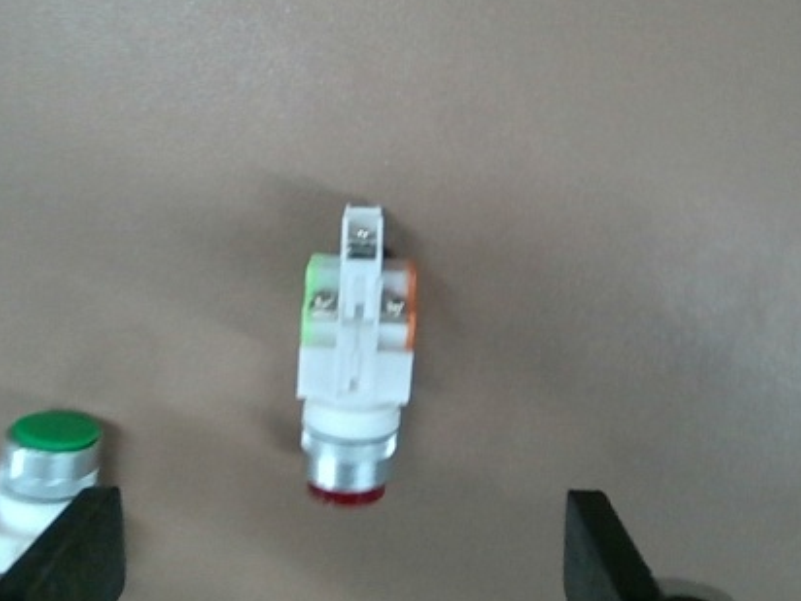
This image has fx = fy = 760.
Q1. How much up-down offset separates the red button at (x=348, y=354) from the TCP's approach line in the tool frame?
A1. 30 mm up

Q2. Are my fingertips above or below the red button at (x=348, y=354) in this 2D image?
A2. below

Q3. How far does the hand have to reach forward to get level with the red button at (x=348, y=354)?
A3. around 40 mm

